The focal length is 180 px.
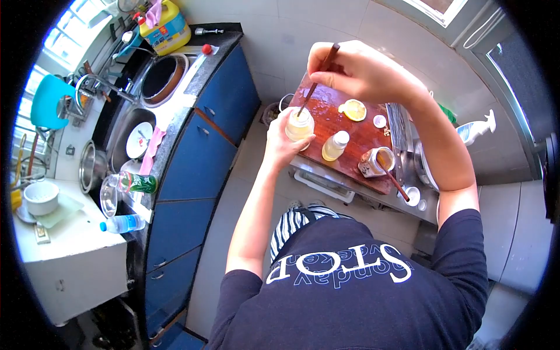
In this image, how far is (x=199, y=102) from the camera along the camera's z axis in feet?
2.120

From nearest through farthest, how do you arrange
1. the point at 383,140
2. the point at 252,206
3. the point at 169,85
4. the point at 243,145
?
the point at 252,206
the point at 383,140
the point at 169,85
the point at 243,145

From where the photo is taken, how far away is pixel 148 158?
552mm

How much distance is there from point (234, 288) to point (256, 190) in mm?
200

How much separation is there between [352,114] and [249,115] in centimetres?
86.8

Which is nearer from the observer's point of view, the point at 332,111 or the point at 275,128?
the point at 275,128

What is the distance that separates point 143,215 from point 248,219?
1.746 ft

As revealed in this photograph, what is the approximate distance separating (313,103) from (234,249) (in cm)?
46.7

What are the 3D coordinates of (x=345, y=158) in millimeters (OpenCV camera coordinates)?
(178, -56, 511)

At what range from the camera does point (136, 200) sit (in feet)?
1.799

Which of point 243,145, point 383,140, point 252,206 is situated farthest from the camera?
point 243,145

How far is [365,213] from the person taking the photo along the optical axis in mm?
1278

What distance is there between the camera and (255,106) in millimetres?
1234

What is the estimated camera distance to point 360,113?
1.665ft

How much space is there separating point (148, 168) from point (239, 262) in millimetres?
540

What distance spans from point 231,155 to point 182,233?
2.000 ft

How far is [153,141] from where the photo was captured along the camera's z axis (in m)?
0.560

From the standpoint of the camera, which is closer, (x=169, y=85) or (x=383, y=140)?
(x=383, y=140)

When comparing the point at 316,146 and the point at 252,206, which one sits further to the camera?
the point at 316,146

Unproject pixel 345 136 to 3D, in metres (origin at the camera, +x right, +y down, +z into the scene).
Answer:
(0.132, -0.091, 0.371)

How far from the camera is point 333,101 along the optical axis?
0.527 m

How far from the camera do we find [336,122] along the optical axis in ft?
1.697

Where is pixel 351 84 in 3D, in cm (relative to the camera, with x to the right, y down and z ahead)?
(6.9, -9.7, 15.9)
